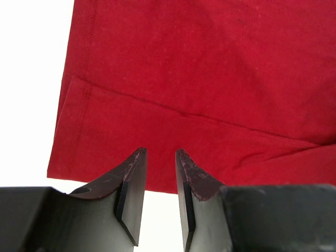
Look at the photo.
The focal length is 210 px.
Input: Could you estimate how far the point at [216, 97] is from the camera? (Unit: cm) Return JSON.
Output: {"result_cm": 28.5}
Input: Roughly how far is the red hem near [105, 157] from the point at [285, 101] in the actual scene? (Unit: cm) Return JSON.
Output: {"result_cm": 26.9}
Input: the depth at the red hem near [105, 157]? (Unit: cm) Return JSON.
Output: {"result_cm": 26.6}
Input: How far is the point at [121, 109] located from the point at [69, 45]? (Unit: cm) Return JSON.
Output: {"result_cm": 9.8}
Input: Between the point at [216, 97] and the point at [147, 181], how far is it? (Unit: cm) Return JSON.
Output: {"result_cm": 15.0}
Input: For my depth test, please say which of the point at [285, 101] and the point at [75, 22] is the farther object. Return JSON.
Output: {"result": "point at [285, 101]"}
